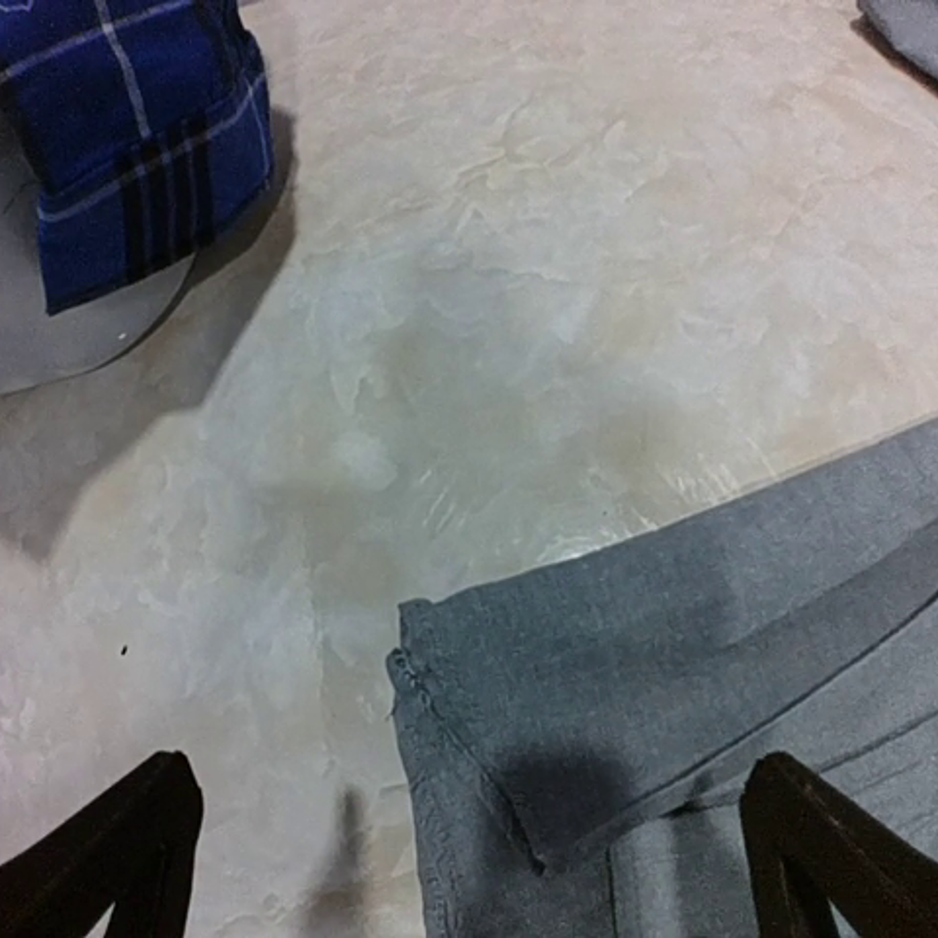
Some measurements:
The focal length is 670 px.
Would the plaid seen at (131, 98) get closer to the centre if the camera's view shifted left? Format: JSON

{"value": "yes"}

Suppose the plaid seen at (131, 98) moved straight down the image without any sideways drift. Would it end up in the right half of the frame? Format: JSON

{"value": "no"}

